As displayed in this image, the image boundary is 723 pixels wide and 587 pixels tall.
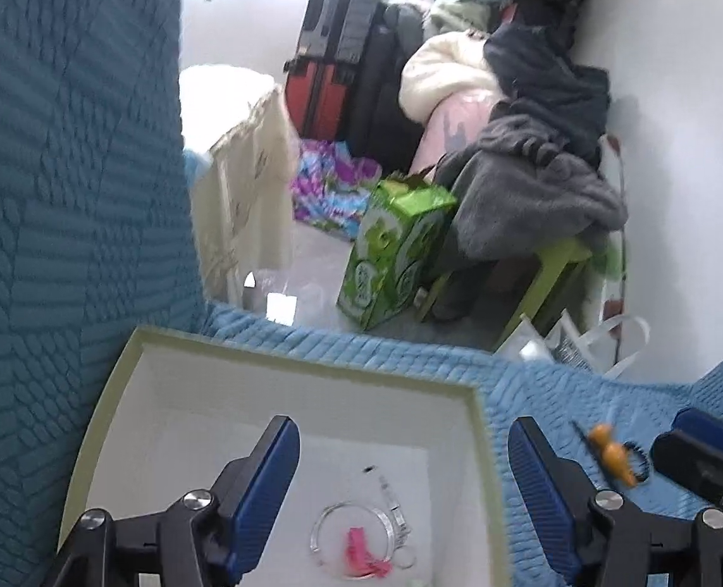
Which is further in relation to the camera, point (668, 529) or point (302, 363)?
point (302, 363)

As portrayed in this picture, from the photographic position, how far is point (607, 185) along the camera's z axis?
658 mm

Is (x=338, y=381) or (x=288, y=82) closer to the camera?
(x=338, y=381)

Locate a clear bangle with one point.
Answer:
(323, 534)

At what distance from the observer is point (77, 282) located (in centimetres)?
17.8

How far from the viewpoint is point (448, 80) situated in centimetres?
99.1

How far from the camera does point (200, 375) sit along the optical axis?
265mm

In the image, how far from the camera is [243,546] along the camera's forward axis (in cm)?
6.8

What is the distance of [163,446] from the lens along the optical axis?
0.280 m

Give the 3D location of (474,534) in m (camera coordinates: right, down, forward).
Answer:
(0.070, 0.154, 0.208)

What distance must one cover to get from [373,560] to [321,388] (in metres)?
0.142

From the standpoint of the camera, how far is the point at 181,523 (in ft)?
0.217

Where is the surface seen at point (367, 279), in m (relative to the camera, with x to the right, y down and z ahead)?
(0.013, -0.032, 0.911)

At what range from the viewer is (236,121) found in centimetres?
50.2

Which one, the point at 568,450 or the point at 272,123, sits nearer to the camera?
the point at 568,450

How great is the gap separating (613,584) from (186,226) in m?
0.350

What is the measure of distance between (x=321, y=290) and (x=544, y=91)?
0.809 metres

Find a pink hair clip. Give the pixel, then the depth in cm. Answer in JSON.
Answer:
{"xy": [362, 553], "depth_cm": 24.8}

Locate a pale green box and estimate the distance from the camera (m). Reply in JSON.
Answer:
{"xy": [114, 401], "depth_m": 0.206}

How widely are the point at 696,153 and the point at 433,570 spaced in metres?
0.953

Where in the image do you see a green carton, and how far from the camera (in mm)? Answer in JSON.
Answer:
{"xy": [399, 269], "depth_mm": 890}
